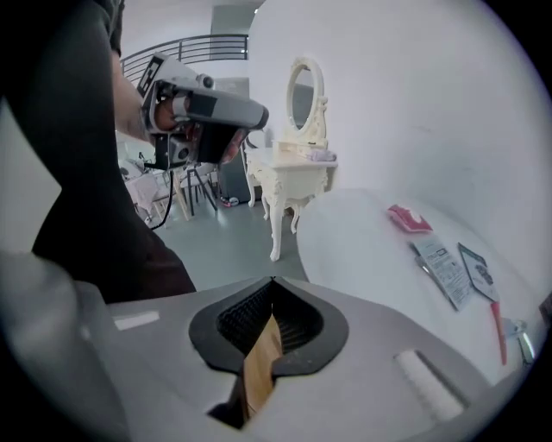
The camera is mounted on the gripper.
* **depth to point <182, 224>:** 1.58 m
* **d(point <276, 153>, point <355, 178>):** 0.66 m
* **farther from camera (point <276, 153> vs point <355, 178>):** point <276, 153>
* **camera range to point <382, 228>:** 0.23 m
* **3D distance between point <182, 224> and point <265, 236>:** 1.21 m
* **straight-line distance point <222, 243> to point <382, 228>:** 1.35 m
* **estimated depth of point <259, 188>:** 1.93 m
